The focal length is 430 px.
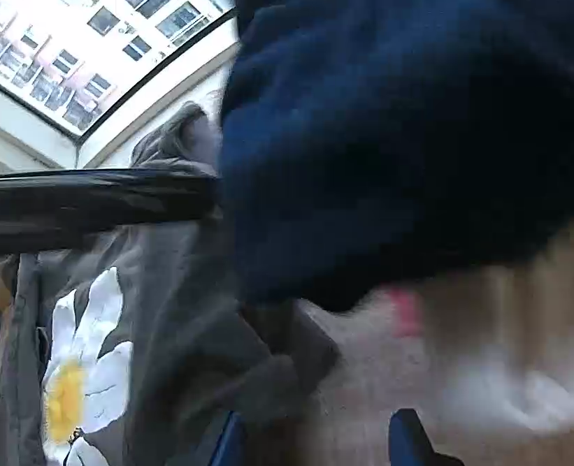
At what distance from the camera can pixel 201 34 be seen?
1.278ft

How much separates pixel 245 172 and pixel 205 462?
0.062 m

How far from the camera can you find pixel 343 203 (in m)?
0.075

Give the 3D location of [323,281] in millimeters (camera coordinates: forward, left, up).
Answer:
(78, -7, -9)

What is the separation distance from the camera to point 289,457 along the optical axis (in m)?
0.148

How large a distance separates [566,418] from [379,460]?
0.065 meters

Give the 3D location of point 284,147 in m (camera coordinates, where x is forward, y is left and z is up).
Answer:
(0.077, 0.000, 0.016)

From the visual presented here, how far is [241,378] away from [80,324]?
181 mm

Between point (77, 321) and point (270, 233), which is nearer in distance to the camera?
point (270, 233)

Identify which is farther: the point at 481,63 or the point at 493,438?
the point at 493,438

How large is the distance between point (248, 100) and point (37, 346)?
30.7cm

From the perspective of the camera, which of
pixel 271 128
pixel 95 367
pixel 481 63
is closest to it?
pixel 481 63

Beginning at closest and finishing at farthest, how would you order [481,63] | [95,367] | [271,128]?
[481,63] → [271,128] → [95,367]

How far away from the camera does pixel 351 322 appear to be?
0.166m

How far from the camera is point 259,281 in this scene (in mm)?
84

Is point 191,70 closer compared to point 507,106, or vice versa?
point 507,106

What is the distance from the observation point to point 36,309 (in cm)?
32.3

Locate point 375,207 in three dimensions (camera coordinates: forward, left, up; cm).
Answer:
(7.2, -1.5, 0.4)

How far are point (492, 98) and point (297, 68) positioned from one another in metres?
0.043

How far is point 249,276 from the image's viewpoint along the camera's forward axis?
85mm

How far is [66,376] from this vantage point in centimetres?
26.4

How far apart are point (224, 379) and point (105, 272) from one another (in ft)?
0.530

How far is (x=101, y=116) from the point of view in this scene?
439mm
